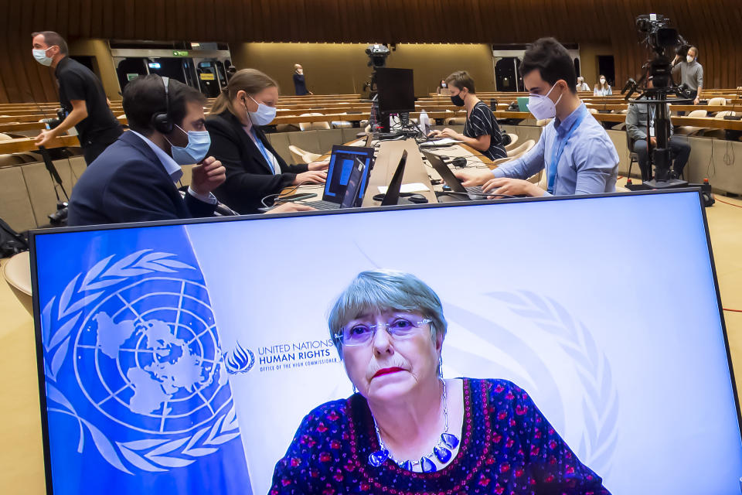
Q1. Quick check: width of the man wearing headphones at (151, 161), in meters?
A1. 0.48

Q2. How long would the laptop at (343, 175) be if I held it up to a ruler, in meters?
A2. 0.36

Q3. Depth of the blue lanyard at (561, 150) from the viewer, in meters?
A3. 3.20

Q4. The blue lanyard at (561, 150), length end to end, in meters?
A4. 0.43

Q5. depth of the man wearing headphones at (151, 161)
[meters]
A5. 2.61

